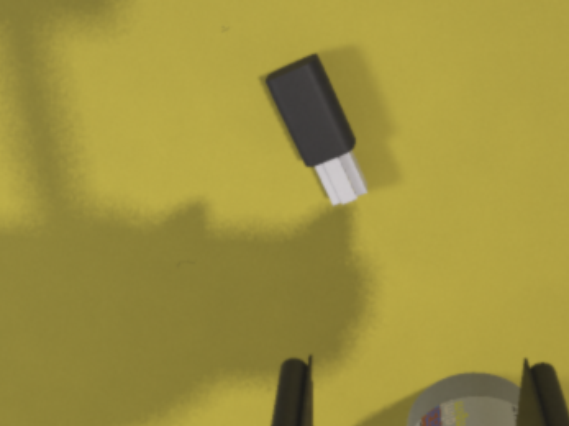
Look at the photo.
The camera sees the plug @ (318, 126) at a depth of 26 centimetres.
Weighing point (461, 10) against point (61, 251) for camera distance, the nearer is point (461, 10).
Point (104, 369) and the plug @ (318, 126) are 13 centimetres apart.
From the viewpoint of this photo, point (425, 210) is 28 centimetres away.
